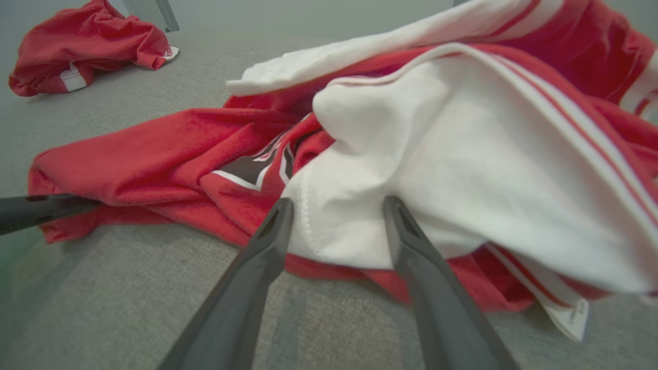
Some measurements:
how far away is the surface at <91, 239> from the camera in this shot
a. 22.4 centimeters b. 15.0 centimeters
b. 15.0 centimeters
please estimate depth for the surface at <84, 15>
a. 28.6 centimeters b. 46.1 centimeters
a. 28.6 centimeters
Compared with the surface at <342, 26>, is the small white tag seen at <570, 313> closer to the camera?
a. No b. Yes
b. Yes
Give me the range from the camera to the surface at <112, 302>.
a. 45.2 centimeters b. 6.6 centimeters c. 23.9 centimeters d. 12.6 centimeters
d. 12.6 centimeters
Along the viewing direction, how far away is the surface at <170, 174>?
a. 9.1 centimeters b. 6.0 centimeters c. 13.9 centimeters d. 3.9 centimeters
c. 13.9 centimeters
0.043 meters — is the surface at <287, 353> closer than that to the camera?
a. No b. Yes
a. No
